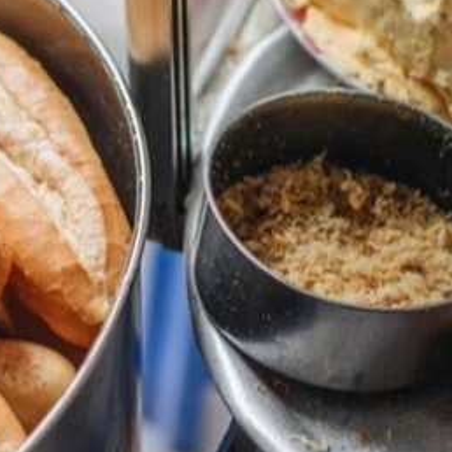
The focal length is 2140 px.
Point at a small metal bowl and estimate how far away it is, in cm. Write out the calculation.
Position in the image: (326, 321)
Edges: (277, 370), (421, 111)
Size in pixels = √((421 - 277)² + (370 - 111)²) = 296 px
Actual size ≈ 13.4 cm
Depth = focal length × actual size / size in pixels = 2140 × 13.4 / 296 = 96.9 cm
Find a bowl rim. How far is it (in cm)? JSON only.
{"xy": [409, 113], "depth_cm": 101.4}
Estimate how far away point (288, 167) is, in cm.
102.7
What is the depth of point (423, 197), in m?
1.019
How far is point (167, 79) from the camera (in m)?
1.037
